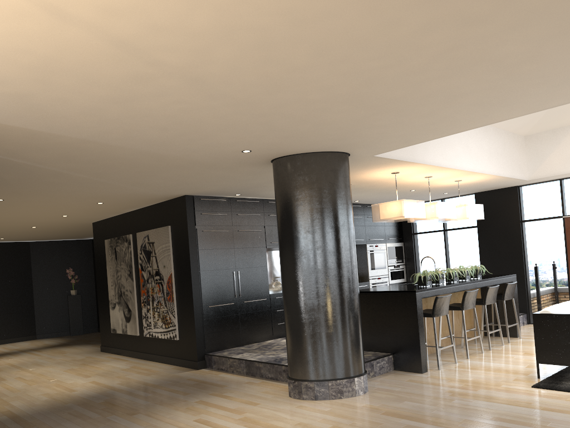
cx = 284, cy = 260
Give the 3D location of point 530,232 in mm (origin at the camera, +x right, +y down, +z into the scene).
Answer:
(4811, -569, 9640)

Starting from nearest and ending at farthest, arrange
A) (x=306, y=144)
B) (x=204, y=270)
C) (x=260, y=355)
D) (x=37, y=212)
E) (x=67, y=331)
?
(x=306, y=144) → (x=260, y=355) → (x=204, y=270) → (x=37, y=212) → (x=67, y=331)

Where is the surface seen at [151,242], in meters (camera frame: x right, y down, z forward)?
(-2.31, -0.33, 8.50)

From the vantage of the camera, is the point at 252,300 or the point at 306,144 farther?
the point at 252,300

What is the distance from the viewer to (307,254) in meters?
5.45

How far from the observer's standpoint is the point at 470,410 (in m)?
4.68

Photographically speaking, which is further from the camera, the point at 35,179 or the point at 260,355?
the point at 260,355

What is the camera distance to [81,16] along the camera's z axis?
7.54ft

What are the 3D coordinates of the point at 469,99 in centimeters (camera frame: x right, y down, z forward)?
(150, -131, 398)

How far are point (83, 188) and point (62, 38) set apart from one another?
14.3ft

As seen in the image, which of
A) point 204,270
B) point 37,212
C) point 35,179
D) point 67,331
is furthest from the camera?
point 67,331

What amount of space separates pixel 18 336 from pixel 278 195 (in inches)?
431

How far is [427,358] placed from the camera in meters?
7.05

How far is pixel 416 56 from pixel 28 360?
32.0ft

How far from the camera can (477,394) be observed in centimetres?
520

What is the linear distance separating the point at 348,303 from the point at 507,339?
4.19 m

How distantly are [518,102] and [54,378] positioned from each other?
24.5ft

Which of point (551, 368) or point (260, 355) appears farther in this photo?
point (260, 355)

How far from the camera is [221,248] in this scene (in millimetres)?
8063

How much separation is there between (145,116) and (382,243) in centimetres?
801

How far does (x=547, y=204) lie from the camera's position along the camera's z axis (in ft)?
30.8

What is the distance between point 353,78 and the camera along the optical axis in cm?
334

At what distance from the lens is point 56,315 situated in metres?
13.9
